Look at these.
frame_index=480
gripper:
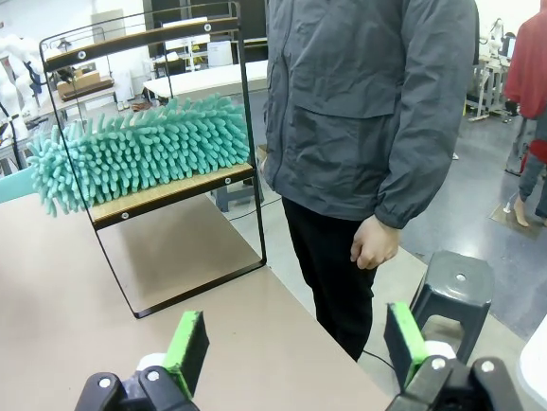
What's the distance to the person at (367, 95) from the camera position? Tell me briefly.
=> Approximately 515 millimetres.
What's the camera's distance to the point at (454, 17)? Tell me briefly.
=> Roughly 370 millimetres from the viewpoint.
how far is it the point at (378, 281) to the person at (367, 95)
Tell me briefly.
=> That's roughly 1228 millimetres.
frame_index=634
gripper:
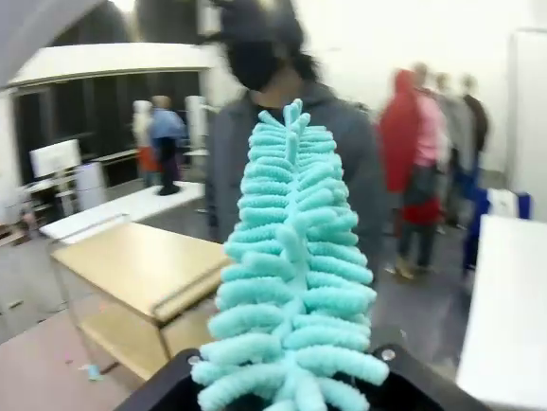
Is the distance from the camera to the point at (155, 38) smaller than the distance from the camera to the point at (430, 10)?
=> No.
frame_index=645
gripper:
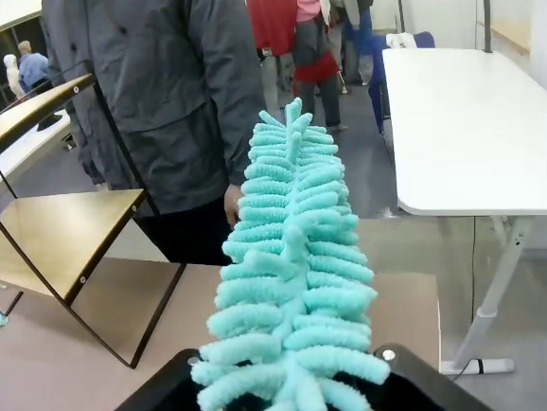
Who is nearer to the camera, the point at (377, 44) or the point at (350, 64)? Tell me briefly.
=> The closer one is the point at (377, 44).
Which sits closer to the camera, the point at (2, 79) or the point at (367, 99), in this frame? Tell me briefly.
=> The point at (367, 99), it seems.
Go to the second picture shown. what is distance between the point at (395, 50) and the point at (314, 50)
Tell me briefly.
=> About 1190 millimetres apart.
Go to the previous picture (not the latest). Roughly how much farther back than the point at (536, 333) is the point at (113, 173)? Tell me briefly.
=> The point at (113, 173) sits 5263 millimetres further back.
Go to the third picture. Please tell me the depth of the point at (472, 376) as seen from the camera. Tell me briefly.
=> I'd say 976 millimetres.
